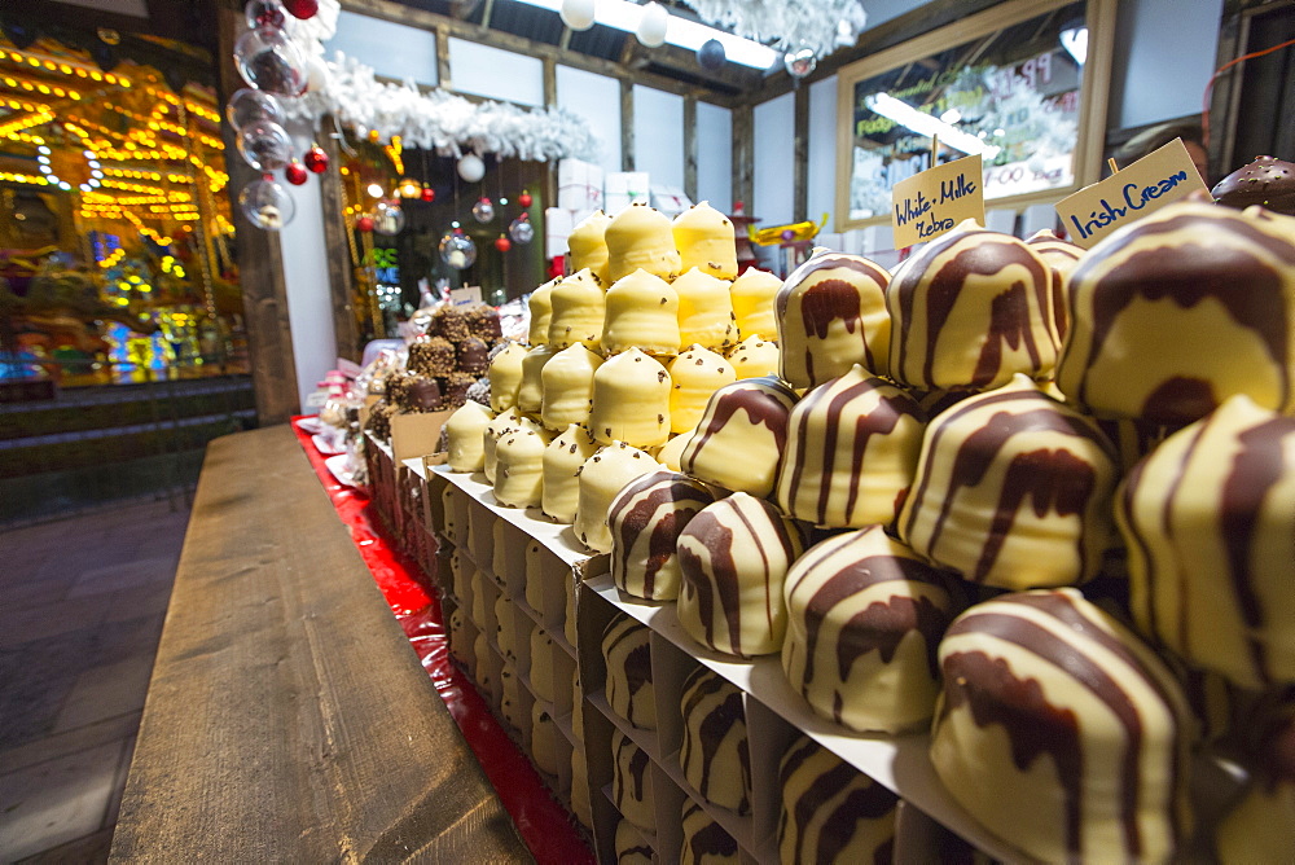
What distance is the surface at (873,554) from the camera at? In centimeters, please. 37.9 centimeters
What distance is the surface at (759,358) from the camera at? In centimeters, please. 57.5 centimeters
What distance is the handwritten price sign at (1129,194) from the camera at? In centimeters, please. 42.0 centimeters
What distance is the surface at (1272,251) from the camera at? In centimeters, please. 32.0 centimeters
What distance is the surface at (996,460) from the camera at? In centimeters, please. 34.9 centimeters
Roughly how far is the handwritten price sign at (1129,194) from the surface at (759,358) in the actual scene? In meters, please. 0.254 meters
